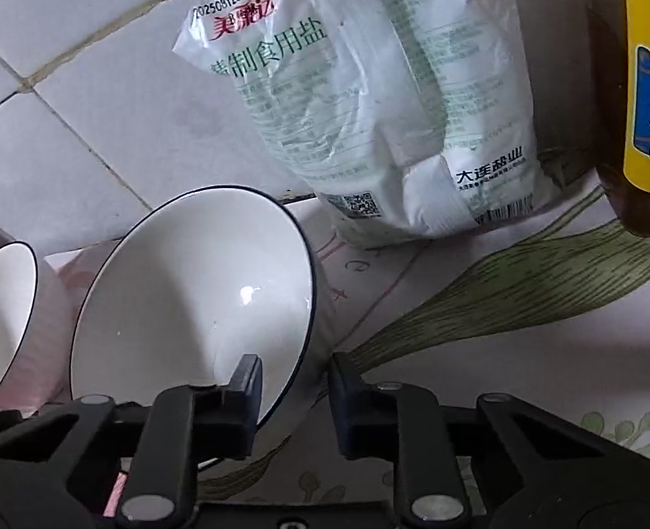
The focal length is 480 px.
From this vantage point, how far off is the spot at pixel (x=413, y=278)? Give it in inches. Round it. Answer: Around 8 inches.
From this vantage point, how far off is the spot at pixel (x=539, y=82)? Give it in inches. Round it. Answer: Around 7 inches.
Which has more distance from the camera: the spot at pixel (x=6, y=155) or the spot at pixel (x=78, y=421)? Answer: The spot at pixel (x=6, y=155).
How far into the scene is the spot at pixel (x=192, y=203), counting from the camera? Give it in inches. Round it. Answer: Around 7 inches.
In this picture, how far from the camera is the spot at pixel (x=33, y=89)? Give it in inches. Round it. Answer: Around 8 inches.
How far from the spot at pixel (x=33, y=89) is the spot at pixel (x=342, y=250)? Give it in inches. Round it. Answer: Around 7 inches.
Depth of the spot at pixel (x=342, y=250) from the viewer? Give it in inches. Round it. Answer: Around 9 inches.
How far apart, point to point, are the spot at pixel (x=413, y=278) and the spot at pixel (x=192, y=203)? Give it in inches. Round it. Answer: Around 4 inches.
